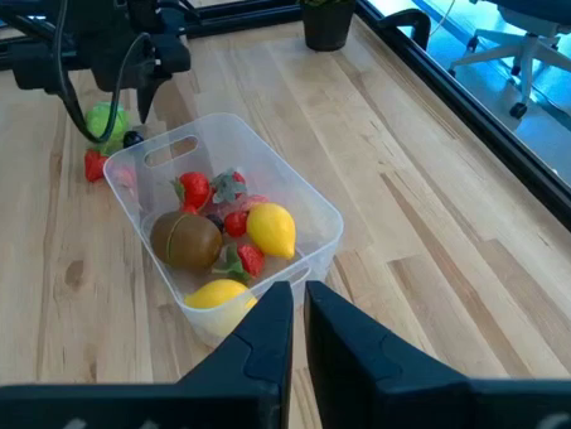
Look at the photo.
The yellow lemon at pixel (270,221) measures 3.9 centimeters across.
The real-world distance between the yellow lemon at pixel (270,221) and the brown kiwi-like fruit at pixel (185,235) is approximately 7.7 centimeters.
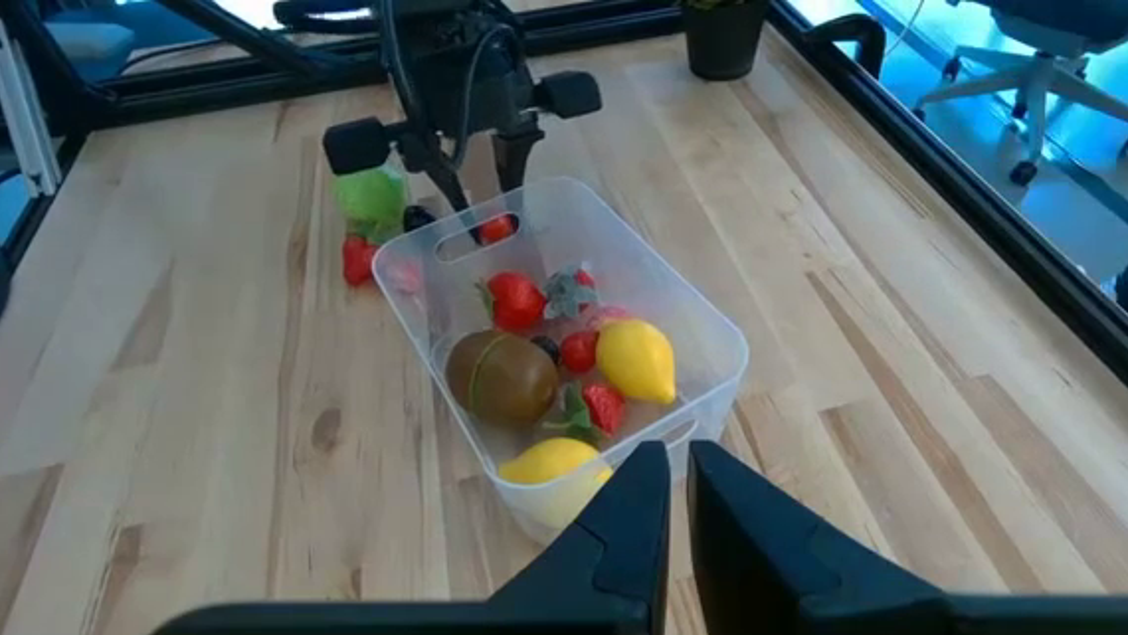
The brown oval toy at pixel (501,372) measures 6.6 centimeters across.
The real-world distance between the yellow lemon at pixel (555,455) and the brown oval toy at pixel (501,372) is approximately 7.6 centimeters.
